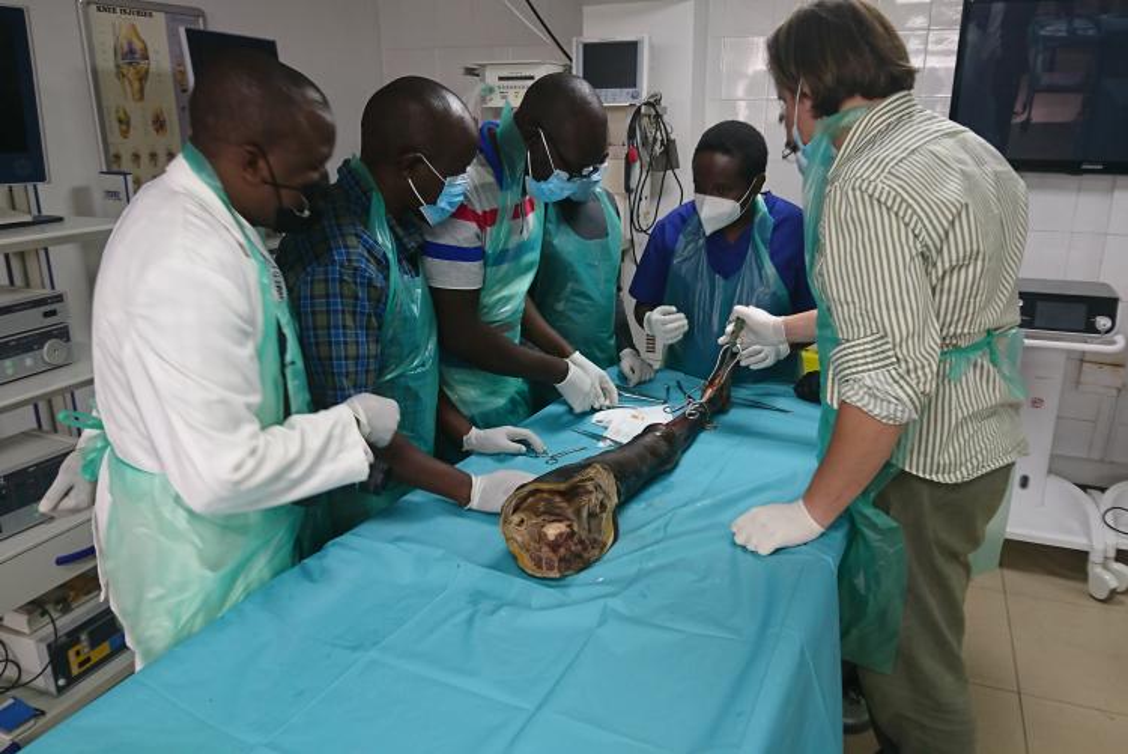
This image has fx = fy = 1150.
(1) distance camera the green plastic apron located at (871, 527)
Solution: approx. 187.8 cm
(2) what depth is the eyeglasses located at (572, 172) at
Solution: approx. 232.2 cm
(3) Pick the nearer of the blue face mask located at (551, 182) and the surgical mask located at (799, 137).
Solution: the surgical mask
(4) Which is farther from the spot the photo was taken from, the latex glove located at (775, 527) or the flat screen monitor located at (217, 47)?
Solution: the flat screen monitor
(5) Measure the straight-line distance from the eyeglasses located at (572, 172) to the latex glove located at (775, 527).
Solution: approx. 88.8 cm
